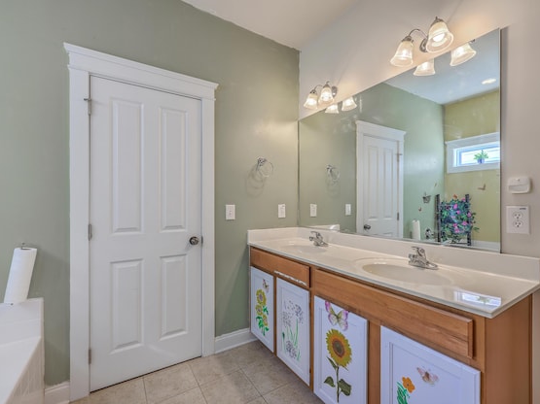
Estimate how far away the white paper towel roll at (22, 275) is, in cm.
132.3
